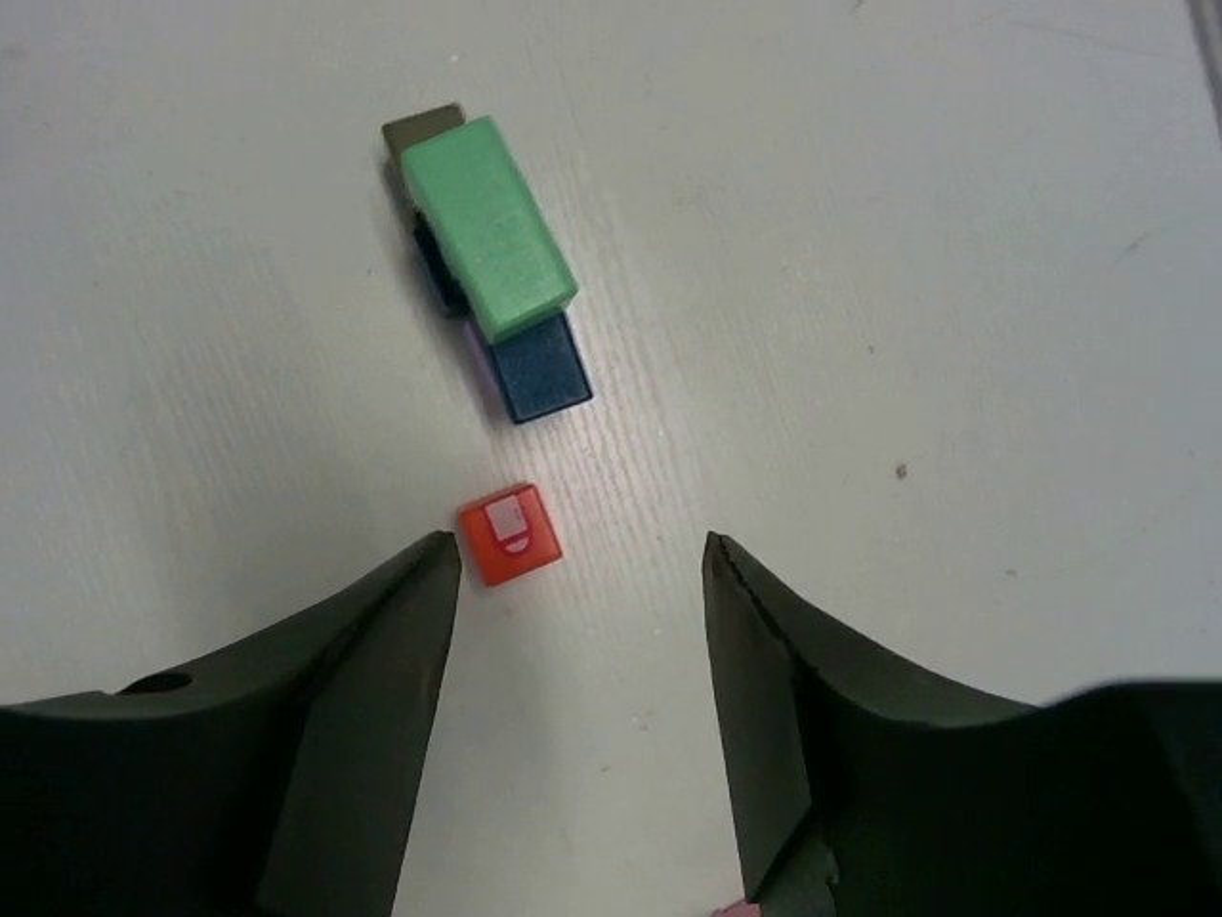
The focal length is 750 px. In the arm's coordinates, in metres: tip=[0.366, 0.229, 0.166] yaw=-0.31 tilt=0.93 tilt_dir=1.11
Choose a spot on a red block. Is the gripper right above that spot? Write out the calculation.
Red block: at (506, 526)
Going straight down, the gripper lands at: (523, 524)
Gap right in the image ~ -0.006 m
Gap up in the image ~ 0.000 m
Image right, in the arm's axes = (cos(yaw), sin(yaw)) = (cos(-0.31), sin(-0.31)) = (0.952, -0.305)
Image up, in the arm's axes = (-sin(yaw), cos(yaw)) = (0.305, 0.952)
Move = gap right * image right + gap up * image up = -0.006 * (0.952, -0.305) + 0.000 * (0.305, 0.952) = (-0.006, 0.002) m
Goal = tip + move = (0.366, 0.229) + (-0.006, 0.002) = (0.360, 0.231) m
Length of the move = sqrt((-0.006)**2 + 0.002**2) = 0.006 m
Lined up (within 0.02 m)? 0.006 < 0.02, so yes
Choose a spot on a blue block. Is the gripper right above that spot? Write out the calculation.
Blue block: at (537, 363)
Going straight down, the gripper lands at: (523, 524)
Gap right in the image ~ 0.002 m
Gap up in the image ~ 0.055 m
Image right, in the arm's axes = (cos(yaw), sin(yaw)) = (cos(-0.31), sin(-0.31)) = (0.952, -0.305)
Image up, in the arm's axes = (-sin(yaw), cos(yaw)) = (0.305, 0.952)
Move = gap right * image right + gap up * image up = 0.002 * (0.952, -0.305) + 0.055 * (0.305, 0.952) = (0.019, 0.052) m
Goal = tip + move = (0.366, 0.229) + (0.019, 0.052) = (0.385, 0.281) m
Length of the move = sqrt(0.019**2 + 0.052**2) = 0.055 m
Lined up (within 0.02 m)? 0.055 >= 0.02, so no
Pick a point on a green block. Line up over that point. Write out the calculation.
Green block: at (468, 190)
Going straight down, the gripper lands at: (523, 524)
Gap right in the image ~ -0.023 m
Gap up in the image ~ 0.101 m
Image right, in the arm's axes = (cos(yaw), sin(yaw)) = (cos(-0.31), sin(-0.31)) = (0.952, -0.305)
Image up, in the arm's axes = (-sin(yaw), cos(yaw)) = (0.305, 0.952)
Move = gap right * image right + gap up * image up = -0.023 * (0.952, -0.305) + 0.101 * (0.305, 0.952) = (0.009, 0.103) m
Goal = tip + move = (0.366, 0.229) + (0.009, 0.103) = (0.375, 0.332) m
Length of the move = sqrt(0.009**2 + 0.103**2) = 0.103 m
Lined up to begin with (within 0.02 m)? 0.103 >= 0.02, so no
